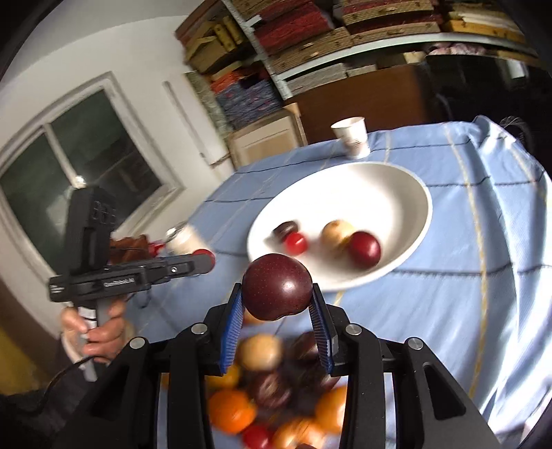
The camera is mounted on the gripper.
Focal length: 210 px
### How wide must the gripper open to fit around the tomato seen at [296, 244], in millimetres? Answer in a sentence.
Side to side, the width of the tomato seen at [296, 244] is about 28 millimetres.

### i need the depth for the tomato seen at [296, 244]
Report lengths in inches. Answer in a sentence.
From the viewpoint of this photo, the tomato seen at [296, 244] is 10 inches away.

